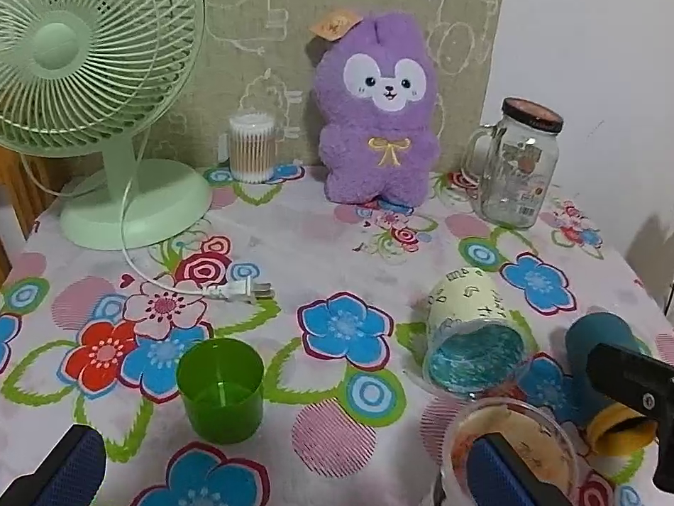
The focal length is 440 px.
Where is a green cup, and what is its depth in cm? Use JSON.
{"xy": [221, 371], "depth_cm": 27.8}
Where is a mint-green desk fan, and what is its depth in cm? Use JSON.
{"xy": [72, 22], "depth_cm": 22.6}
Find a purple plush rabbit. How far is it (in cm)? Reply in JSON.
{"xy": [375, 82], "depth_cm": 40.5}
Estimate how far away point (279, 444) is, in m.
0.27
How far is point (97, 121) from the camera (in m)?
0.29
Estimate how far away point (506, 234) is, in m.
0.45
